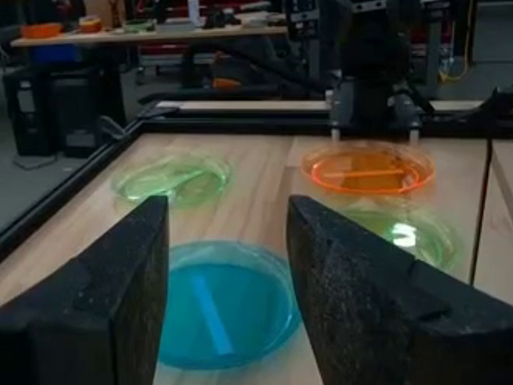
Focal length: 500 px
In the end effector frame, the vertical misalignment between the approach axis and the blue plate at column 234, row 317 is 21.5 cm down.
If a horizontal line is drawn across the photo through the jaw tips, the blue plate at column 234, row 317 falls below it.
